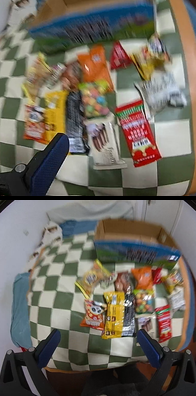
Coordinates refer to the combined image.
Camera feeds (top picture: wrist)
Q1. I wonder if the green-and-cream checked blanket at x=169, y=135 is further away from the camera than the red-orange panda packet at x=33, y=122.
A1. Nope

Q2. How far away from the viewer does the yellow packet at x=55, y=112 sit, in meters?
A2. Approximately 0.366 m

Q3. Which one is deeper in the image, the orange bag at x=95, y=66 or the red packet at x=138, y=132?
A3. The orange bag

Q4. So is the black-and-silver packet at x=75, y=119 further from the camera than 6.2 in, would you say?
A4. Yep

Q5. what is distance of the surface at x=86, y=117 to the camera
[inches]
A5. Approximately 14.1 in

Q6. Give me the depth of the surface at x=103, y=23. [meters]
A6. Approximately 0.330 m

